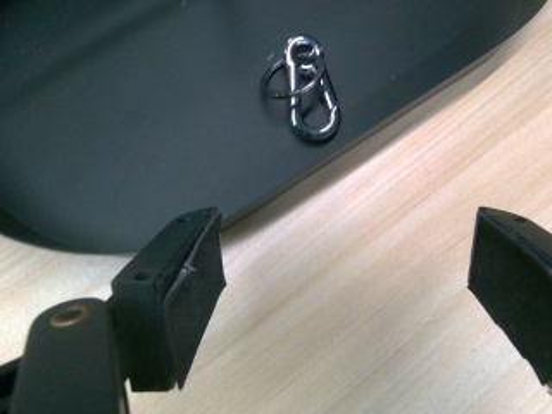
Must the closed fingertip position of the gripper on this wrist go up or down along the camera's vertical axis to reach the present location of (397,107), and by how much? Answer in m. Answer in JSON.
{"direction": "up", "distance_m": 0.055}

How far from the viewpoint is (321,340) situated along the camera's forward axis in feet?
0.517

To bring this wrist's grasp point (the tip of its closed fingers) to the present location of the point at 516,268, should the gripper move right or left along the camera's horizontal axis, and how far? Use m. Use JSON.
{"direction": "right", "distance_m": 0.033}

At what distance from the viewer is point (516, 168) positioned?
6.78 inches

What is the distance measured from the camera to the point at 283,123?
172 mm

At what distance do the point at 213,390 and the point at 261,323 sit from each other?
0.032 metres

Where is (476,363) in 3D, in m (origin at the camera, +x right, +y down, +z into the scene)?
(0.089, 0.069, 0.157)

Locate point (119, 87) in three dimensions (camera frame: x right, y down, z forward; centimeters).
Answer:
(-6.9, -5.3, 17.3)

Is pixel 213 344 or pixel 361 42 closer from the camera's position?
pixel 213 344

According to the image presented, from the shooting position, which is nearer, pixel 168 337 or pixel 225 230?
pixel 168 337

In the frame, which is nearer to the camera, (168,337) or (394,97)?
(168,337)

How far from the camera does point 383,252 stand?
164mm

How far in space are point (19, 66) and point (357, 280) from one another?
17.5 centimetres

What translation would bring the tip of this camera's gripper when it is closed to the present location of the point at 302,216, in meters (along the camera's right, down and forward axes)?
(-0.008, -0.003, 0.054)

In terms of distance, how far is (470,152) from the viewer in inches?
6.80

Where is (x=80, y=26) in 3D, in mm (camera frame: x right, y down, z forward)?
(-88, -82, 177)

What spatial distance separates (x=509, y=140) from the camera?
17.4cm

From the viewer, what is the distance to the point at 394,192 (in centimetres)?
16.9

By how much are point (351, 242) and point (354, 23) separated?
0.355ft

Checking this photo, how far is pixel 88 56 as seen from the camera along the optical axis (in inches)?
6.89

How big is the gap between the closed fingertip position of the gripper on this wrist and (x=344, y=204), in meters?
0.057

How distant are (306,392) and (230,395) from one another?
0.031m

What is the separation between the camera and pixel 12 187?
0.165 m

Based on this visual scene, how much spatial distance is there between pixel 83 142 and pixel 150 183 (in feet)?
0.112

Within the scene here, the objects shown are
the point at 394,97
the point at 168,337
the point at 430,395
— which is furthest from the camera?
the point at 394,97

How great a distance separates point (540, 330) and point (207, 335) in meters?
0.121

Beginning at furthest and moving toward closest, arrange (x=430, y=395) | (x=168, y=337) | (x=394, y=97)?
(x=394, y=97)
(x=430, y=395)
(x=168, y=337)
